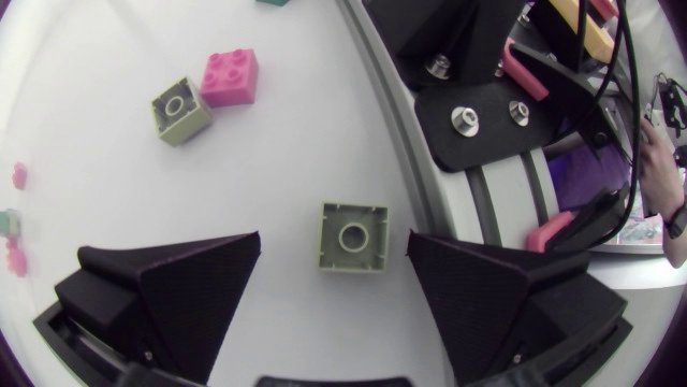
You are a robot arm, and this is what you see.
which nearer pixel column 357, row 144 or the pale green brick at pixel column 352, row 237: the pale green brick at pixel column 352, row 237
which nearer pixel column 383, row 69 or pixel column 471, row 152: pixel column 471, row 152
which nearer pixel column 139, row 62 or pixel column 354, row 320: pixel column 354, row 320
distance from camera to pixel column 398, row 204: 0.132 metres
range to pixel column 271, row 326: 0.112 metres
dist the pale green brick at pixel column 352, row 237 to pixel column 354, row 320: 0.049 metres
